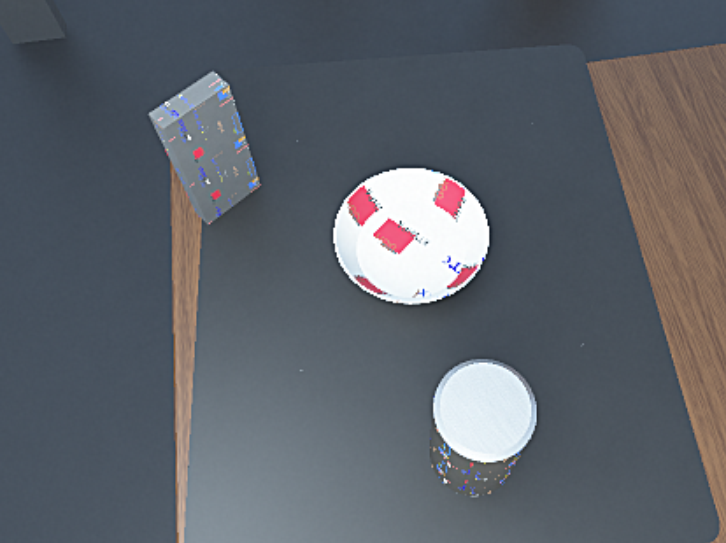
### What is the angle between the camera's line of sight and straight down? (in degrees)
Approx. 27 deg.

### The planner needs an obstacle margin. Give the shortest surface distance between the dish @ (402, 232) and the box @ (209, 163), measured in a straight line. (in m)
Approx. 0.091 m.

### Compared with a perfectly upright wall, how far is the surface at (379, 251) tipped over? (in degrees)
Approx. 90 deg.

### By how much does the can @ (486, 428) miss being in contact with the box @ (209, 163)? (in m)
Approx. 0.275 m.

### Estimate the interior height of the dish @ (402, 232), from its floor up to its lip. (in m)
Approx. 0.028 m.

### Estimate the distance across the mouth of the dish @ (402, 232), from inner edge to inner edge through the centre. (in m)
Approx. 0.130 m.

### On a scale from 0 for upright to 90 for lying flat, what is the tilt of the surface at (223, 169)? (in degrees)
Approx. 0 deg.

